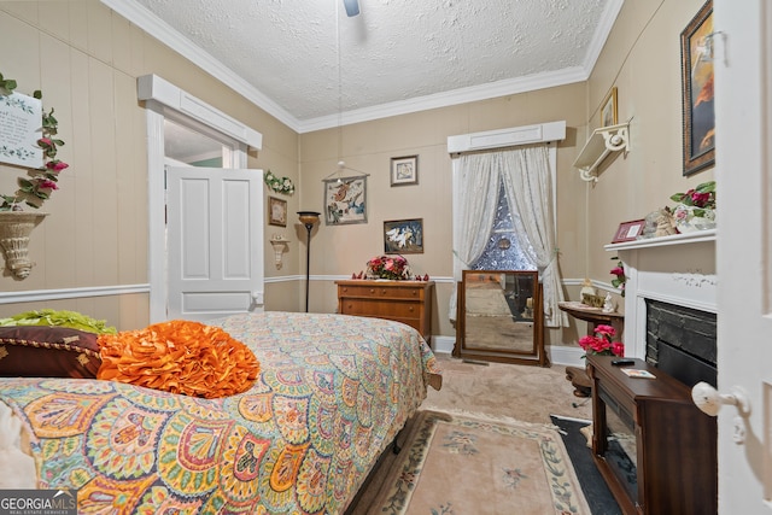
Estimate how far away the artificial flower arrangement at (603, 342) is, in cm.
207.8
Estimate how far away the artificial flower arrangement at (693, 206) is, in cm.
123.8
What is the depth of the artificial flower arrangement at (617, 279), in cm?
207.0
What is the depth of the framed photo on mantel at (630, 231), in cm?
183.8
